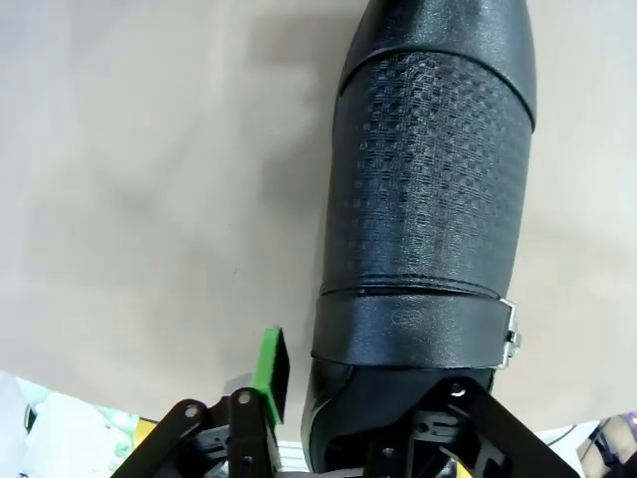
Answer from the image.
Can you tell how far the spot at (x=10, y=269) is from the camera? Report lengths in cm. 17.7
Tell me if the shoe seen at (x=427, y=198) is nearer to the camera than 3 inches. no
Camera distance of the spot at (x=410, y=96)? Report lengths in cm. 10.3
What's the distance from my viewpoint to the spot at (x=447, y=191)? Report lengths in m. 0.103
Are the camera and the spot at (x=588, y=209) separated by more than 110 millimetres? yes
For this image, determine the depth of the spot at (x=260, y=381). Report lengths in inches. 4.2
